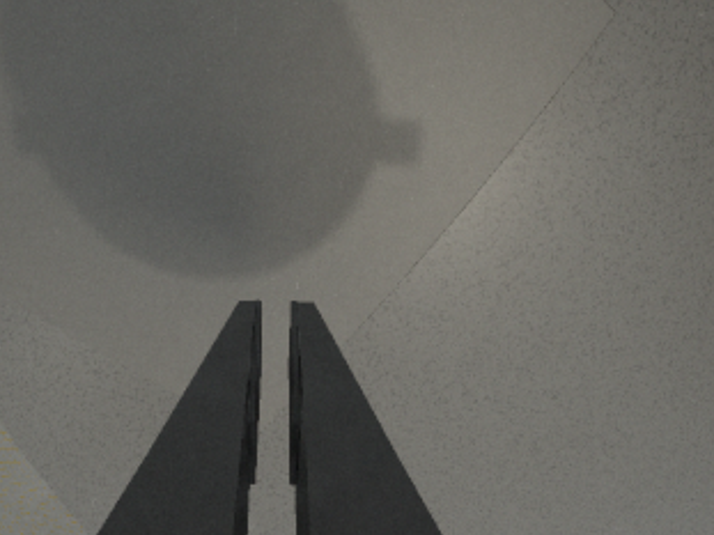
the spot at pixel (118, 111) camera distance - 118 mm.
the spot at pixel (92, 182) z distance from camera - 127 mm.
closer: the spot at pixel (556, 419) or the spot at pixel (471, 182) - The spot at pixel (471, 182).
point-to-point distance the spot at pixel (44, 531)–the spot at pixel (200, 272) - 1936 mm.
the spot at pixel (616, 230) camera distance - 178 mm.
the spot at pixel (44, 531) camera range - 1459 mm.
